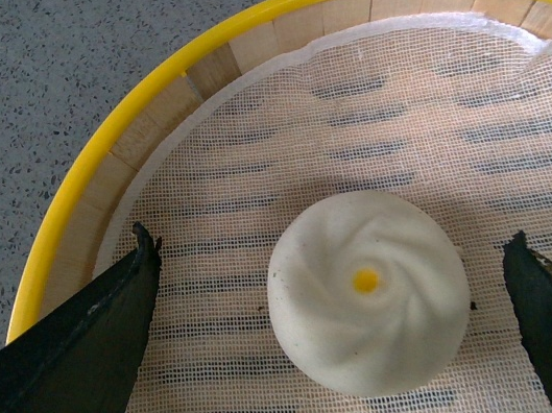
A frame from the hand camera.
Relative move from jaws to the yellow-rimmed wooden steamer basket at <542, 8>? Give it in cm. Number only. Count right and down and forward as positive. [7, -5, 6]
